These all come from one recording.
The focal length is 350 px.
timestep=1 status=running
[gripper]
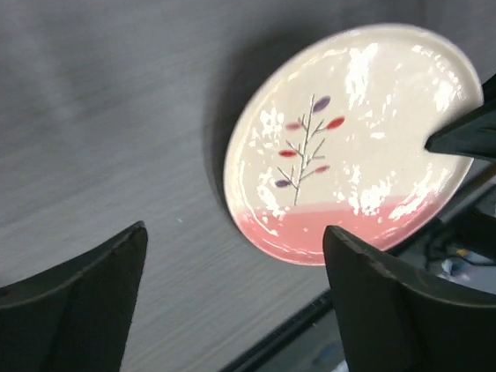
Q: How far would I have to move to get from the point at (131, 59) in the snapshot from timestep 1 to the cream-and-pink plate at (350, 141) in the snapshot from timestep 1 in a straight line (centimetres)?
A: The estimated distance from the cream-and-pink plate at (350, 141) in the snapshot from timestep 1 to the point at (131, 59) in the snapshot from timestep 1 is 17.5 cm.
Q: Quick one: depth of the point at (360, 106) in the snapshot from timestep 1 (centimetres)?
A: The point at (360, 106) in the snapshot from timestep 1 has a depth from the camera of 26.3 cm.
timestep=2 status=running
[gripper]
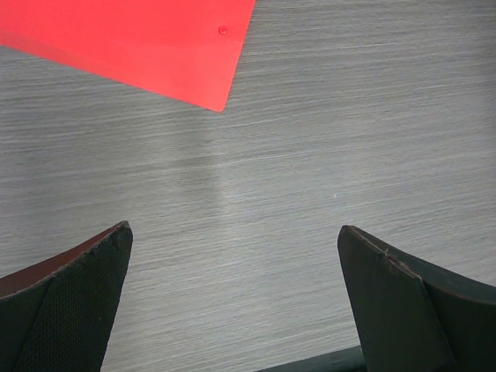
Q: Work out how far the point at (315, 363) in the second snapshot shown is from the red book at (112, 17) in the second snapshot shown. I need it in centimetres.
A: The distance from the point at (315, 363) in the second snapshot shown to the red book at (112, 17) in the second snapshot shown is 40.6 cm.
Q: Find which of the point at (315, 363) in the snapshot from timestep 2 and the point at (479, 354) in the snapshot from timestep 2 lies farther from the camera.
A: Measured from the camera, the farther of the point at (315, 363) in the snapshot from timestep 2 and the point at (479, 354) in the snapshot from timestep 2 is the point at (315, 363) in the snapshot from timestep 2.
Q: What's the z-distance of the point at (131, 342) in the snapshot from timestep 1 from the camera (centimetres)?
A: The z-distance from the camera to the point at (131, 342) in the snapshot from timestep 1 is 27.3 cm.
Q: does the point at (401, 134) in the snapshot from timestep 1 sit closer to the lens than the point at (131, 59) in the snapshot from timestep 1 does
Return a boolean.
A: False
